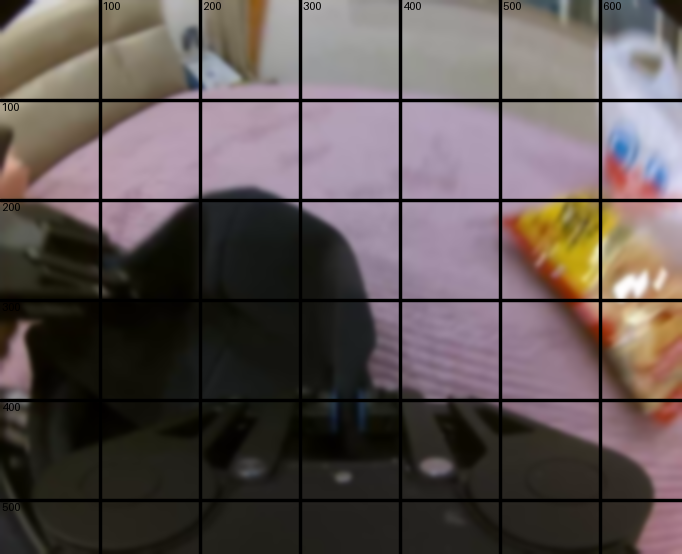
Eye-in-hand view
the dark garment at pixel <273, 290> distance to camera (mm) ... 160
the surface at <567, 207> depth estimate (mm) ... 230
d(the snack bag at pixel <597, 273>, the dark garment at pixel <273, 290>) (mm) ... 253
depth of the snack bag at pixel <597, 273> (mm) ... 201
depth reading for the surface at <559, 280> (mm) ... 219
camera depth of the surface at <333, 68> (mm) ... 1224
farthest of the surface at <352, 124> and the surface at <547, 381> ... surface at <352, 124>
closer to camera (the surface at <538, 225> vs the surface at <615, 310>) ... surface at <615, 310>
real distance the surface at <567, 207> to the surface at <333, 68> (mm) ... 1443
